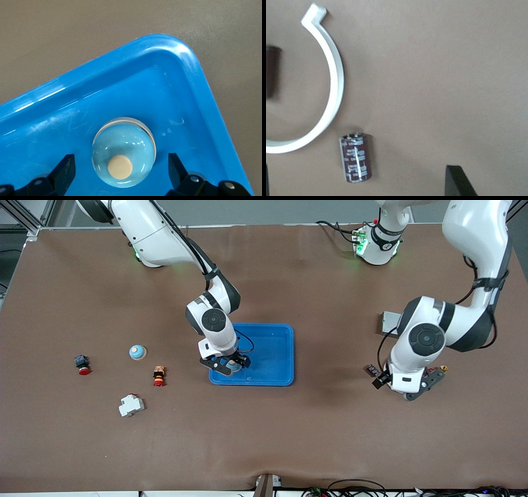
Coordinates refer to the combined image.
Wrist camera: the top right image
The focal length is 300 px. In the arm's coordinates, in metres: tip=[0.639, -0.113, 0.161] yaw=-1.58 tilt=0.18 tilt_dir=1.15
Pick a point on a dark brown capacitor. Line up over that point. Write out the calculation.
Dark brown capacitor: at (356, 158)
Going straight down, the gripper lands at: (392, 121)
Gap right in the picture ≈ -0.036 m
Gap up in the picture ≈ -0.034 m
Picture right, in the arm's axes = (cos(yaw), sin(yaw)) = (cos(-1.58), sin(-1.58)) = (-0.009, -1.000)
Picture up, in the arm's axes = (-sin(yaw), cos(yaw)) = (1.000, -0.009)
Move = gap right × picture right + gap up × picture up = -0.036 × (-0.009, -1.000) + (-0.034) × (1.000, -0.009) = (-0.034, 0.036) m
Goal = tip + move = (0.639, -0.113) + (-0.034, 0.036) = (0.605, -0.077) m
Distance to move = √((-0.034)² + 0.036²) = 0.050 m
Lined up already (within 0.02 m)? 0.050 ≥ 0.02, so no
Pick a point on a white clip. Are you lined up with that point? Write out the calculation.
White clip: at (337, 84)
Going straight down, the gripper lands at: (392, 121)
Gap right in the picture ≈ -0.054 m
Gap up in the picture ≈ 0.044 m
Picture right, in the arm's axes = (cos(yaw), sin(yaw)) = (cos(-1.58), sin(-1.58)) = (-0.009, -1.000)
Picture up, in the arm's axes = (-sin(yaw), cos(yaw)) = (1.000, -0.009)
Move = gap right × picture right + gap up × picture up = -0.054 × (-0.009, -1.000) + 0.044 × (1.000, -0.009) = (0.044, 0.054) m
Goal = tip + move = (0.639, -0.113) + (0.044, 0.054) = (0.683, -0.059) m
Distance to move = √(0.044² + 0.054²) = 0.070 m
Lined up (within 0.02 m)? 0.070 ≥ 0.02, so no
